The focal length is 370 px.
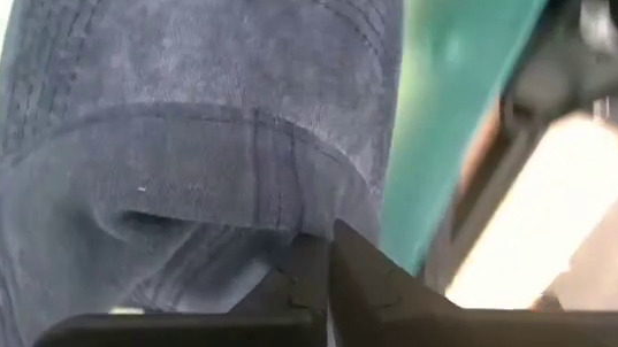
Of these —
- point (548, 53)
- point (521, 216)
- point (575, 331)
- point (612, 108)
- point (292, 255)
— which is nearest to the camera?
point (575, 331)

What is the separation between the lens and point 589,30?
16.9 centimetres

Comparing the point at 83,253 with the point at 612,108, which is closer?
the point at 83,253

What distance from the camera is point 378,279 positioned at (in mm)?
70

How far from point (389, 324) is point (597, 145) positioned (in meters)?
0.235

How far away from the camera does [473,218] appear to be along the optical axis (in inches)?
9.02

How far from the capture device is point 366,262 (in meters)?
0.078

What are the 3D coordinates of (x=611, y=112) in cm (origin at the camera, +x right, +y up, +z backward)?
(16.8, 3.4, -21.4)

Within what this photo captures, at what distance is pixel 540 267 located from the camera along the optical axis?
27.7 centimetres

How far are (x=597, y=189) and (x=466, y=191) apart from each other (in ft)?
0.332

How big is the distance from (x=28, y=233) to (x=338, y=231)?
0.278 feet

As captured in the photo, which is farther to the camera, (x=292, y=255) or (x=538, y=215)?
(x=538, y=215)

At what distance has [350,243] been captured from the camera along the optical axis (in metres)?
0.088

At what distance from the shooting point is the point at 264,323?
0.113 feet

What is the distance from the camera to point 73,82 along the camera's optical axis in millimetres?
102

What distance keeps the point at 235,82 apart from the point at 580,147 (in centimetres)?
21.6

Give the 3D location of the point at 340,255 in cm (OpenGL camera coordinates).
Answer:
(0.7, -1.8, -8.3)
